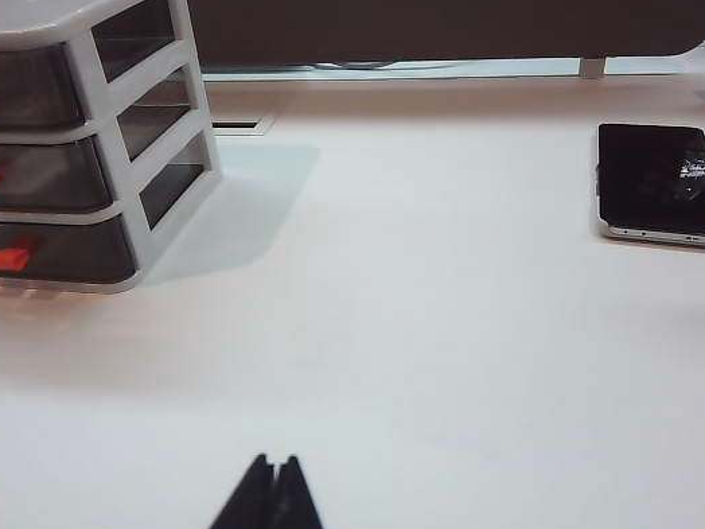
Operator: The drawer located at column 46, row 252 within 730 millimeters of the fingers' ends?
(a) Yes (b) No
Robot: a
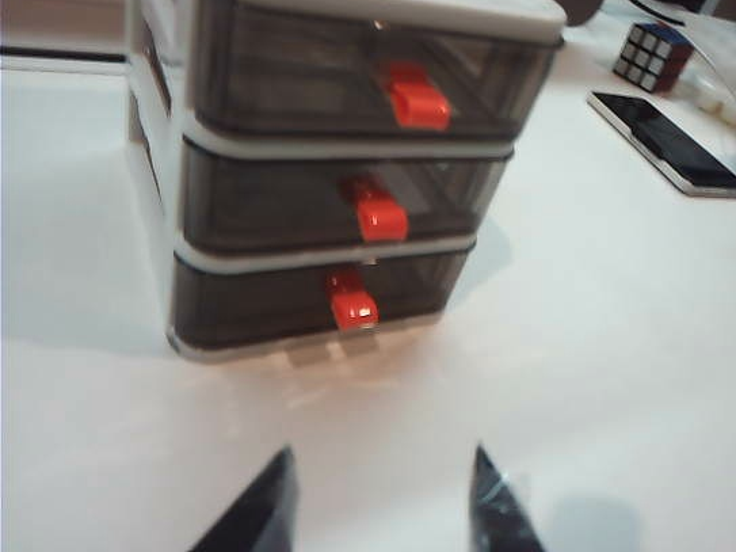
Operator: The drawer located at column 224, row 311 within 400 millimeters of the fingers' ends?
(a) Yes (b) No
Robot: a
